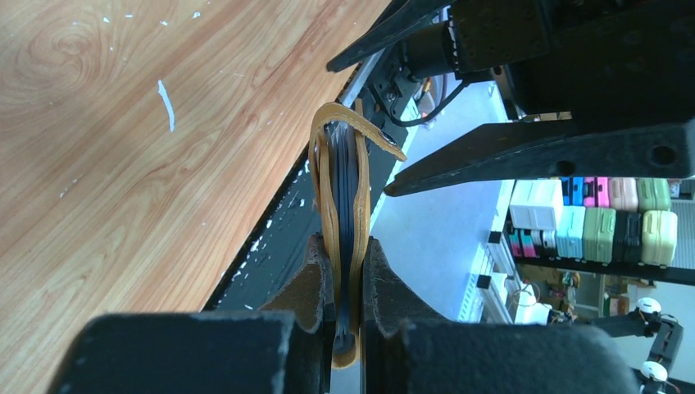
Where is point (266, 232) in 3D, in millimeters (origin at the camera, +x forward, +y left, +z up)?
(307, 76, -28)

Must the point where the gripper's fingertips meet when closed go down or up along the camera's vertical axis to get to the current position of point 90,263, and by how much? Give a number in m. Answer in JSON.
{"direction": "down", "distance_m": 0.019}

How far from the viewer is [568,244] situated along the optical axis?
3810 mm

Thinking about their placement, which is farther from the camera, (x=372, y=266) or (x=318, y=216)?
(x=318, y=216)

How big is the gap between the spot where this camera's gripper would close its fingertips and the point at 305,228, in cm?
19.9

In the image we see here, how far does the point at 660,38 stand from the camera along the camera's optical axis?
0.117m

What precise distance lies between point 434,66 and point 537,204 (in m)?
3.640

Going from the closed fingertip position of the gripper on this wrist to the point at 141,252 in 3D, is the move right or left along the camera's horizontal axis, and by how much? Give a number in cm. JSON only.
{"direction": "left", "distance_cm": 13.7}

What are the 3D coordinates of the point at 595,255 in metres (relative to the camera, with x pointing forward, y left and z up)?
(3.782, -2.603, -0.593)

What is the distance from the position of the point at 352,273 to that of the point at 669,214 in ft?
15.143

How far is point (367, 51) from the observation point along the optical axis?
147 millimetres

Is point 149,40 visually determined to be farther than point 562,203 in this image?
No

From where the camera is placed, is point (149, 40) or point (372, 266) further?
point (149, 40)

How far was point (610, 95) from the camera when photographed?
13.6 centimetres

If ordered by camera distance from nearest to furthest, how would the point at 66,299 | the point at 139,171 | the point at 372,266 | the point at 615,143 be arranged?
the point at 372,266 → the point at 615,143 → the point at 66,299 → the point at 139,171

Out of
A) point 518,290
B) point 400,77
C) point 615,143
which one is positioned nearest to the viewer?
point 615,143

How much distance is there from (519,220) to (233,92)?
13.532ft

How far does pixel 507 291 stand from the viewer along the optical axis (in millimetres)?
863

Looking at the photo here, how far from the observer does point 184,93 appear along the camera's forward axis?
0.809 ft

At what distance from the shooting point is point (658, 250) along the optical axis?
3.505m

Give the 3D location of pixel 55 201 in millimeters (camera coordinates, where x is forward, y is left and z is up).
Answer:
(193, 165, 0)

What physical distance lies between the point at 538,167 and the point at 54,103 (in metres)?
0.249

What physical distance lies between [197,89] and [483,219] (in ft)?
2.098

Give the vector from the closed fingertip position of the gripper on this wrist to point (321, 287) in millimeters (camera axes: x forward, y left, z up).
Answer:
(-60, 7, -5)

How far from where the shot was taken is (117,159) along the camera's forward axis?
21.6 cm

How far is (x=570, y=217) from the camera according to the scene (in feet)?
12.495

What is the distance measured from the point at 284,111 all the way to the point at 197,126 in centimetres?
8.6
